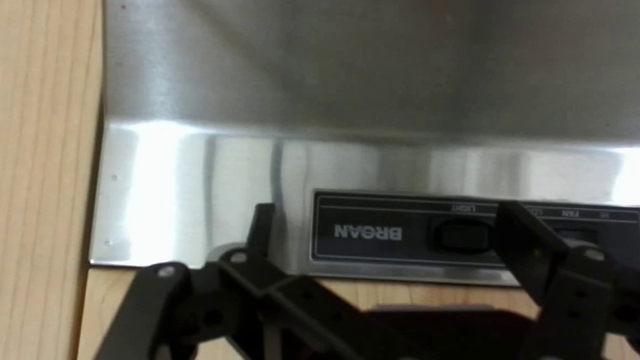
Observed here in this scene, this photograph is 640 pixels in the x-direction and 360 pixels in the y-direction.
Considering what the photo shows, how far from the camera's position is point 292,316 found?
0.085m

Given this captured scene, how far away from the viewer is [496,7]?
125 mm

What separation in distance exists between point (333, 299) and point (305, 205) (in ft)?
0.298

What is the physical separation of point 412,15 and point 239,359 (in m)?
0.149

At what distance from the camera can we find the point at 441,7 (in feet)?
0.412

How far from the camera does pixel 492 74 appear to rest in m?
0.149

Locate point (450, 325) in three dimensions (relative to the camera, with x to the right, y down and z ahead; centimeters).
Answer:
(2.9, 3.3, 9.2)

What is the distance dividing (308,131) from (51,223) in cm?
12.1

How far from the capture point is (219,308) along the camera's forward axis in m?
0.113

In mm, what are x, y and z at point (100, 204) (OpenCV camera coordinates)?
(-97, 11, 178)

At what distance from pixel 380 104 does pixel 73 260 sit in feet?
0.488

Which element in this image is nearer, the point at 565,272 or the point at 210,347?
the point at 565,272

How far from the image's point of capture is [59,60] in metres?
0.190

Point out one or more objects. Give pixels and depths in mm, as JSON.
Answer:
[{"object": "black control strip", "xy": [367, 248], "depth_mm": 177}]

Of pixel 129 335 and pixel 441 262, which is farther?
pixel 441 262

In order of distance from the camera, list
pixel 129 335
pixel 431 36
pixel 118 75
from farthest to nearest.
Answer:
pixel 118 75 > pixel 431 36 > pixel 129 335

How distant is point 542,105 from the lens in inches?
6.41

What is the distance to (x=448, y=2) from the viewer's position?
0.124 metres
